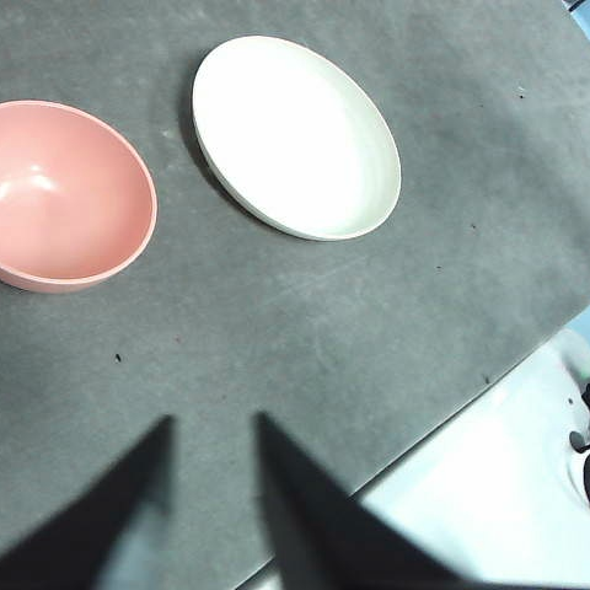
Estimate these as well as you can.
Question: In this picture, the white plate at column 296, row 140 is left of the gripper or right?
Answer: Right

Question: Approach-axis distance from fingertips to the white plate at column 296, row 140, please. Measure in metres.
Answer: 0.409 metres

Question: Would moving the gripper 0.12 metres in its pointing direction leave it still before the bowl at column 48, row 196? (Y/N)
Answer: Y

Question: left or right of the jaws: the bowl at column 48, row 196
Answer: Left

